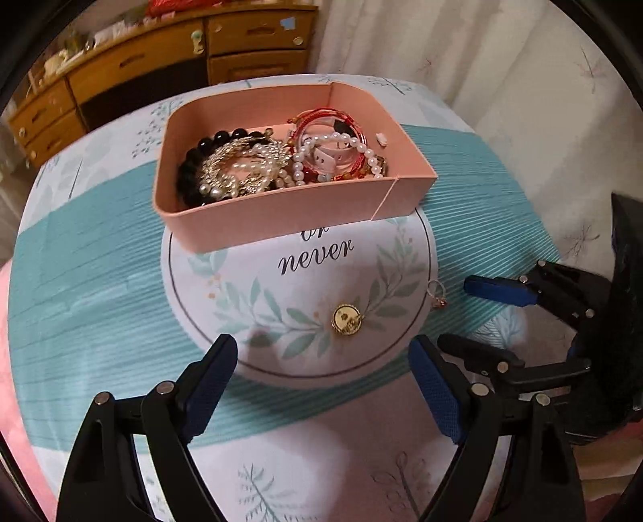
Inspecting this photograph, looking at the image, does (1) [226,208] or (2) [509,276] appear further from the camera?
(2) [509,276]

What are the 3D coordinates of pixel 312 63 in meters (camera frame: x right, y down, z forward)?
(-0.024, -0.718, 0.624)

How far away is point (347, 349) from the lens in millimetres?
143

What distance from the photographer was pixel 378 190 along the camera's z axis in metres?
0.14

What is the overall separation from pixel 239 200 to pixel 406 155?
12.9cm

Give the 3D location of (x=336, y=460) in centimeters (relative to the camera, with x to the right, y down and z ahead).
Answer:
(1.0, 11.1, 11.5)

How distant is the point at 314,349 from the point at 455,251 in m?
0.14

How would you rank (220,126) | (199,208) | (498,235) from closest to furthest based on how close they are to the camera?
(199,208) < (220,126) < (498,235)

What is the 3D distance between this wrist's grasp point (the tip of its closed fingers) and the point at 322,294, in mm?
31

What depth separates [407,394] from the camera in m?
0.14

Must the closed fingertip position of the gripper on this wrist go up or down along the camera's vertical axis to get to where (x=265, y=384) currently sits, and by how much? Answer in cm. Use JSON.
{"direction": "down", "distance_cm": 2.8}

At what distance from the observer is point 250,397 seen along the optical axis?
123 mm

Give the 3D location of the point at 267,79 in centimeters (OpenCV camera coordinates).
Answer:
(-7.0, -25.8, 25.0)

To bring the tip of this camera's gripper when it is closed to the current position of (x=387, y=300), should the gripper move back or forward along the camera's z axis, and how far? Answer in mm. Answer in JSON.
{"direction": "forward", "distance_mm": 28}

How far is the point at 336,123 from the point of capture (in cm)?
19.1

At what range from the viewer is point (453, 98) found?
0.34 m

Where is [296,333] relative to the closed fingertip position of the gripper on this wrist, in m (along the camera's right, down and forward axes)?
(-0.013, 0.001, 0.011)

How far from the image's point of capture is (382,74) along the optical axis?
0.45 m

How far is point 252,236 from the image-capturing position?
15.2cm

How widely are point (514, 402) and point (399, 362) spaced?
0.09 metres

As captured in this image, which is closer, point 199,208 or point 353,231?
point 199,208

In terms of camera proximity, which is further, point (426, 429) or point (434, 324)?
point (434, 324)

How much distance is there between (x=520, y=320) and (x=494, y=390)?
4.49 inches

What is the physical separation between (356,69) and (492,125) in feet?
1.24

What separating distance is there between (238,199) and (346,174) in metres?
0.10

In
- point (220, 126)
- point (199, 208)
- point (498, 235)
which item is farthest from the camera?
point (498, 235)

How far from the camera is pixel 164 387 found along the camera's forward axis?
0.225ft
